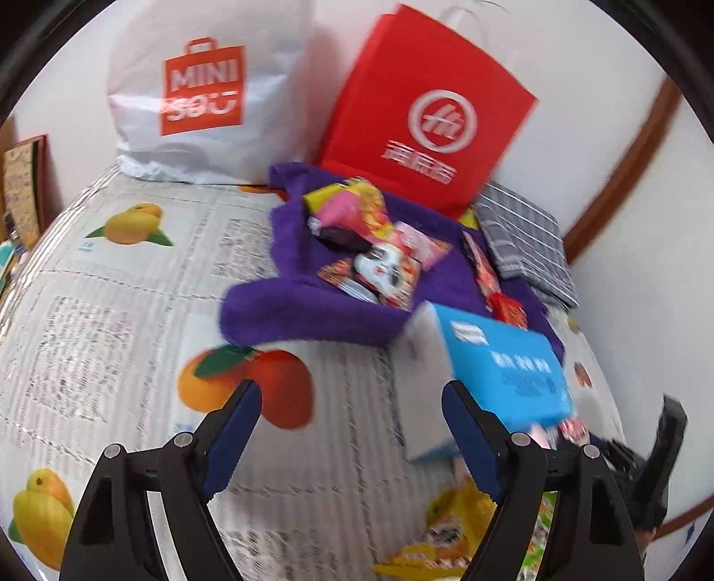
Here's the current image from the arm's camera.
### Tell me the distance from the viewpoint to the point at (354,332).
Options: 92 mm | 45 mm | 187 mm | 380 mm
187 mm

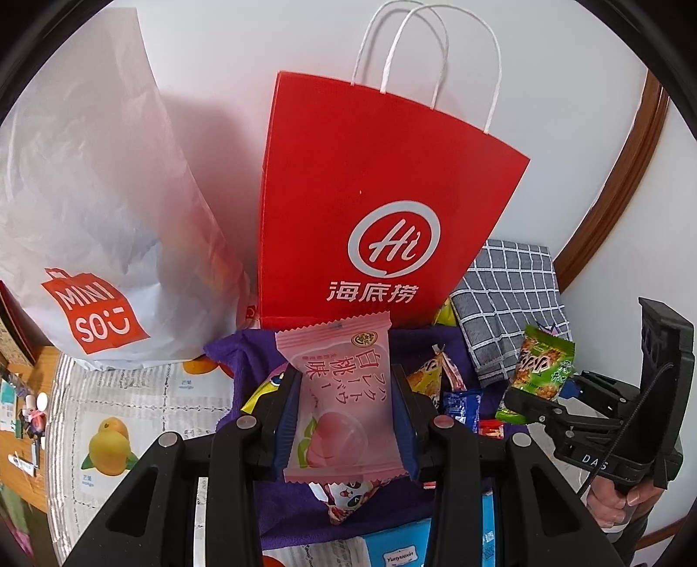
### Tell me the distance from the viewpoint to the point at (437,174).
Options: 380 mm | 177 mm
177 mm

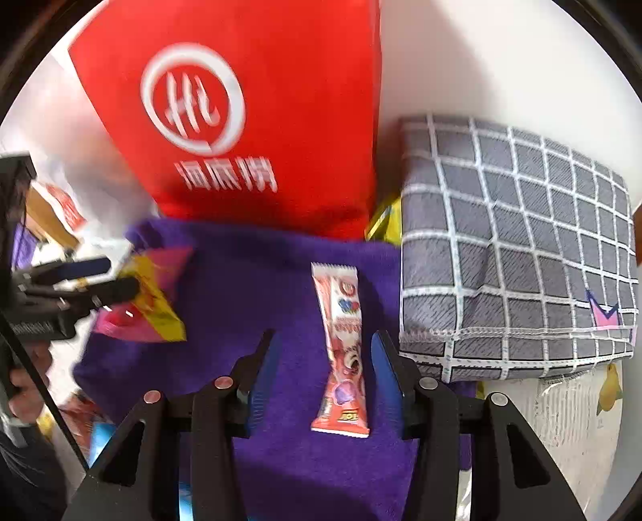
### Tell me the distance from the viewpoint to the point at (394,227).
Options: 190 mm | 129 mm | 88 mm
190 mm

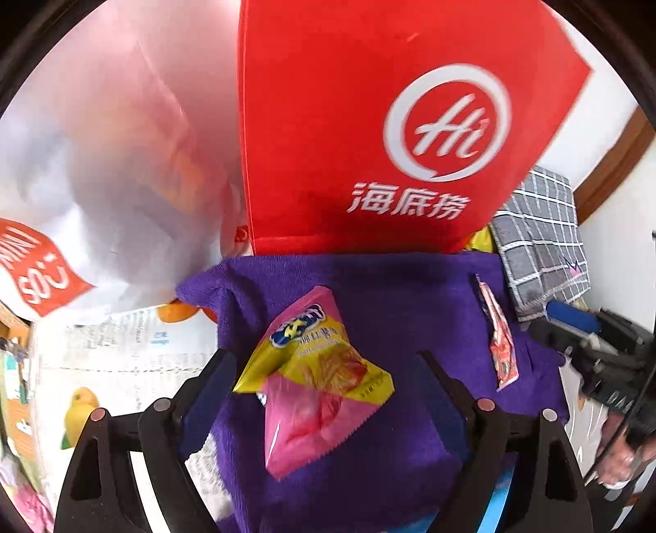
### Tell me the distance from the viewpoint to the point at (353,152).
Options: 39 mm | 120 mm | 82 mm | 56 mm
120 mm

